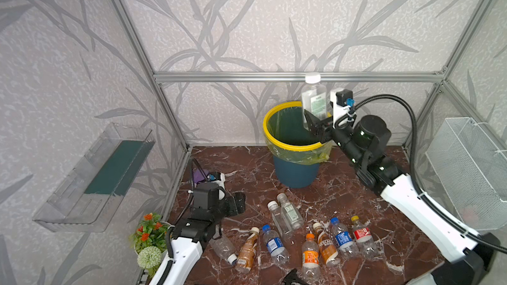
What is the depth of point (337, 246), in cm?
85.4
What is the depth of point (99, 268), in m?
0.72
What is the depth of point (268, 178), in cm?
110.4
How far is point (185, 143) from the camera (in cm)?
125.6
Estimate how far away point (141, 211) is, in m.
0.92
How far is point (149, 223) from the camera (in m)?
0.77
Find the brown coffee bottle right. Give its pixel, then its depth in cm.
(326, 243), 84.0 cm
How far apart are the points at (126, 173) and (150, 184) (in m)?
0.36
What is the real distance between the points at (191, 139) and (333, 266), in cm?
94.3
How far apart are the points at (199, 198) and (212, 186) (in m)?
0.05
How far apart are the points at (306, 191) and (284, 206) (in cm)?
15.8
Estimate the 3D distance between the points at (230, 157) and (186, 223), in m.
0.66
